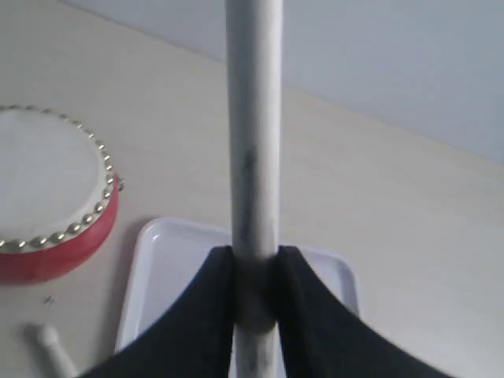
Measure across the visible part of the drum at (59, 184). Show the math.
True size ~ 12.6 cm
Endpoints: (59, 113), (59, 275)
Size in the image = 275 - 113 = 162 px
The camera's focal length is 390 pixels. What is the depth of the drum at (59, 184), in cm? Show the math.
Depth = focal length * true size / size in the image = 390 * 12.6 / 162 = 30.3 cm
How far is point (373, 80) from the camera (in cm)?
59.8
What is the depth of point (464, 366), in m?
0.467
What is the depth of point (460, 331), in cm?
49.3
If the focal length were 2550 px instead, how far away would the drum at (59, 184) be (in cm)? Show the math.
Depth = focal length * true size / size in the image = 2550 * 12.6 / 162 = 198.3 cm
